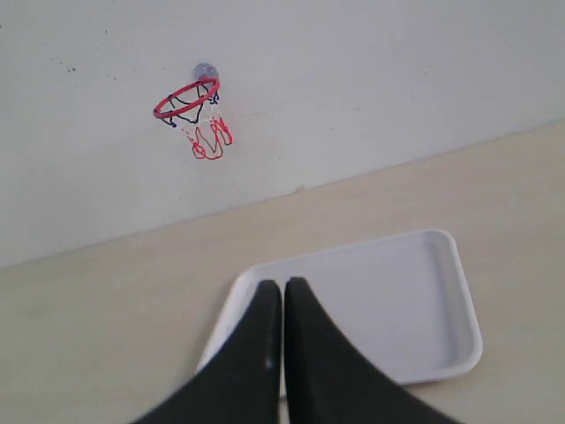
Of pixel column 501, row 68 and pixel column 433, row 348, which one is farther from the camera? -> pixel column 501, row 68
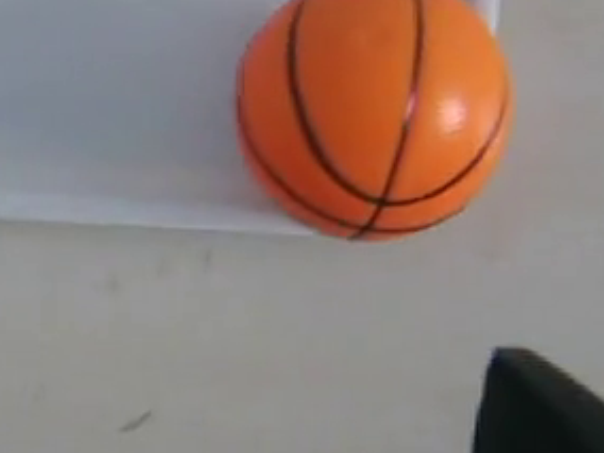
Of the orange ball at column 371, row 107 and pixel column 252, row 371, which one is farther from the camera? -> pixel column 252, row 371
